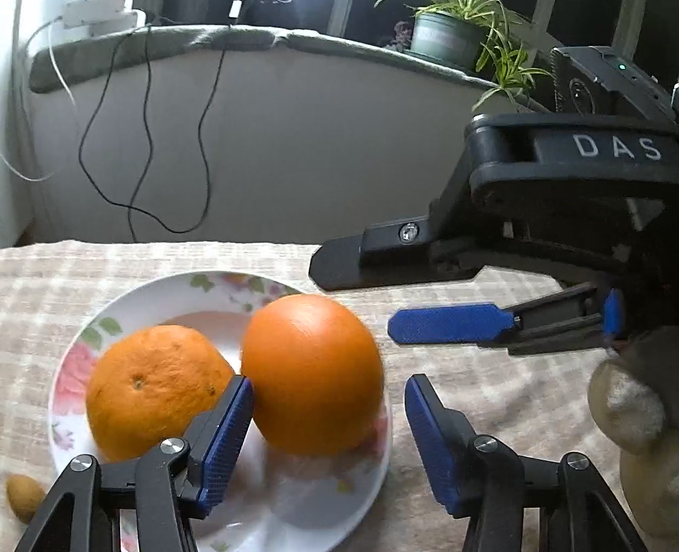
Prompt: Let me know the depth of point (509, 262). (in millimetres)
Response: 77 mm

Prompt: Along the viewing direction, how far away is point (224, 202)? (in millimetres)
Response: 542 mm

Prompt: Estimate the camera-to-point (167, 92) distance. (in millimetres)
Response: 379 mm

